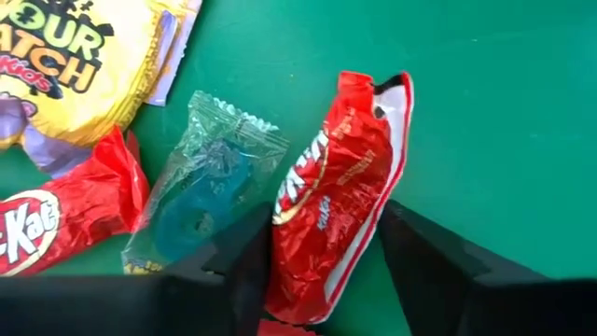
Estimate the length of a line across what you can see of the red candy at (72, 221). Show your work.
Physical span ≈ 2.4 cm
Opposite edges: (47, 183), (89, 248)
Span in pixels = √((89 - 47)² + (248 - 183)²) = 77 px
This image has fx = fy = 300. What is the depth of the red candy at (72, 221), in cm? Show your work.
Distance = focal length · physical span / span in pixels = 300 · 2.4 / 77 = 9.4 cm
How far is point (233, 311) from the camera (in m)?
0.06
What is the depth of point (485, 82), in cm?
11.4
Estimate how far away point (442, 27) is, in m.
0.12
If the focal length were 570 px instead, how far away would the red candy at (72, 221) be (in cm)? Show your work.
Distance = focal length · physical span / span in pixels = 570 · 2.4 / 77 = 17.8 cm
